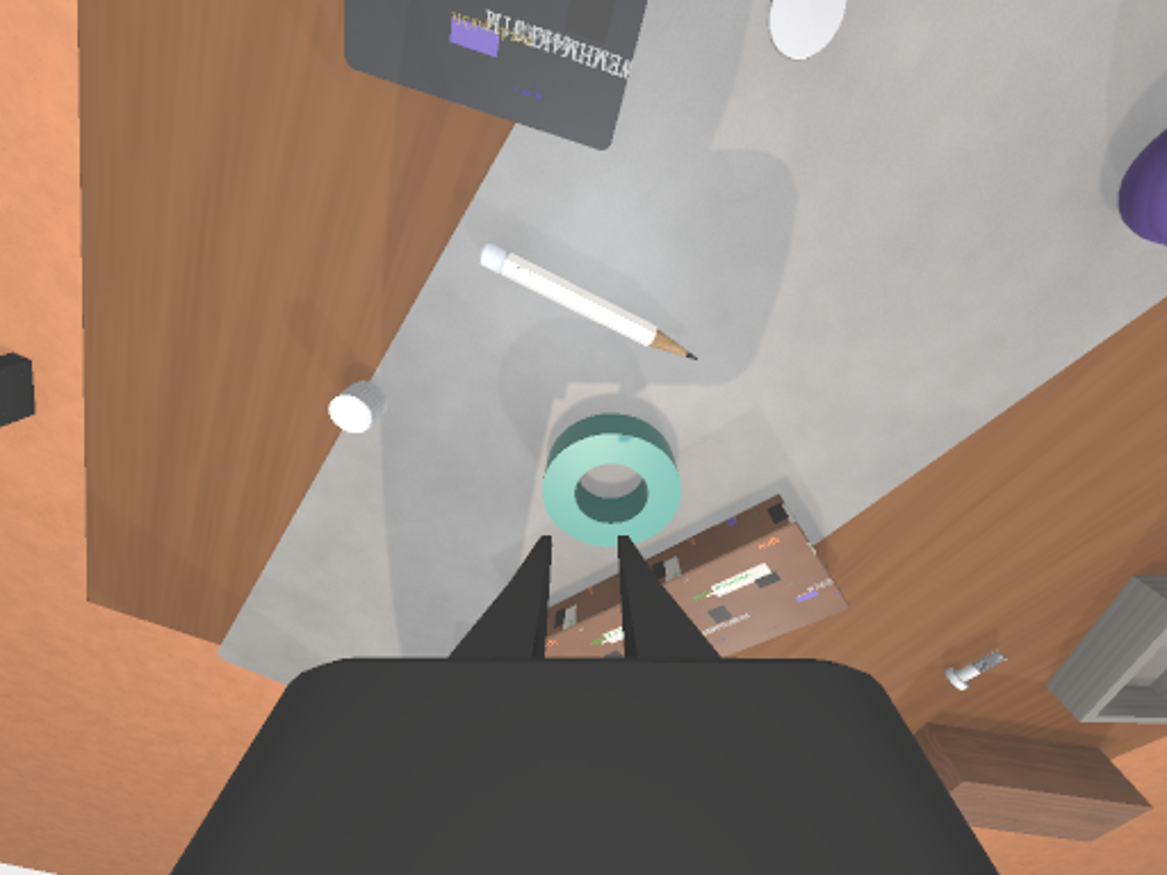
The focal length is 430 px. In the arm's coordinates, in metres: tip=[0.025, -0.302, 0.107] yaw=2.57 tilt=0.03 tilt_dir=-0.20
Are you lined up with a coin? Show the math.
Coin: at (803, 26)
Going straight down, the gripper lands at: (588, 453)
Error right in the image ≈ 0.061 m
Error up in the image ≈ 0.147 m
Image right, in the arm's axes = (cos(yaw), sin(yaw)) = (cos(2.57), sin(2.57)) = (-0.841, 0.541)
Image up, in the arm's axes = (-sin(yaw), cos(yaw)) = (-0.541, -0.841)
Move = error right * image right + error up * image up = 0.061 * (-0.841, 0.541) + 0.147 * (-0.541, -0.841) = (-0.131, -0.091) m
Goal = tip + move = (0.025, -0.302) + (-0.131, -0.091) = (-0.106, -0.393) m
Distance to move = sqrt((-0.131)^2 + (-0.091)^2) = 0.160 m
Lined up (within 0.02 m)? 0.160 >= 0.02, so no
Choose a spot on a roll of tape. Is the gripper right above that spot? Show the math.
Roll of tape: at (618, 511)
Going straight down, the gripper lands at: (588, 453)
Error right in the image ≈ 0.014 m
Error up in the image ≈ -0.025 m
Image right, in the arm's axes = (cos(yaw), sin(yaw)) = (cos(2.57), sin(2.57)) = (-0.841, 0.541)
Image up, in the arm's axes = (-sin(yaw), cos(yaw)) = (-0.541, -0.841)
Move = error right * image right + error up * image up = 0.014 * (-0.841, 0.541) + (-0.025) * (-0.541, -0.841) = (0.002, 0.029) m
Goal = tip + move = (0.025, -0.302) + (0.002, 0.029) = (0.027, -0.273) m
Distance to move = sqrt(0.002^2 + 0.029^2) = 0.029 m
Lined up (within 0.02 m)? 0.029 >= 0.02, so no
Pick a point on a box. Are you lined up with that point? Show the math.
Box: at (716, 584)
Going straight down, the gripper lands at: (588, 453)
Error right in the image ≈ 0.062 m
Error up in the image ≈ -0.060 m
Image right, in the arm's axes = (cos(yaw), sin(yaw)) = (cos(2.57), sin(2.57)) = (-0.841, 0.541)
Image up, in the arm's axes = (-sin(yaw), cos(yaw)) = (-0.541, -0.841)
Move = error right * image right + error up * image up = 0.062 * (-0.841, 0.541) + (-0.060) * (-0.541, -0.841) = (-0.020, 0.084) m
Goal = tip + move = (0.025, -0.302) + (-0.020, 0.084) = (0.005, -0.218) m
Distance to move = sqrt((-0.020)^2 + 0.084^2) = 0.086 m
Lined up (within 0.02 m)? 0.086 >= 0.02, so no
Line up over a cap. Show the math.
Cap: at (358, 406)
Going straight down, the gripper lands at: (588, 453)
Error right in the image ≈ -0.094 m
Error up in the image ≈ 0.029 m
Image right, in the arm's axes = (cos(yaw), sin(yaw)) = (cos(2.57), sin(2.57)) = (-0.841, 0.541)
Image up, in the arm's axes = (-sin(yaw), cos(yaw)) = (-0.541, -0.841)
Move = error right * image right + error up * image up = -0.094 * (-0.841, 0.541) + 0.029 * (-0.541, -0.841) = (0.063, -0.075) m
Goal = tip + move = (0.025, -0.302) + (0.063, -0.075) = (0.088, -0.377) m
Distance to move = sqrt(0.063^2 + (-0.075)^2) = 0.098 m
Already lined up (within 0.02 m)? 0.098 >= 0.02, so no
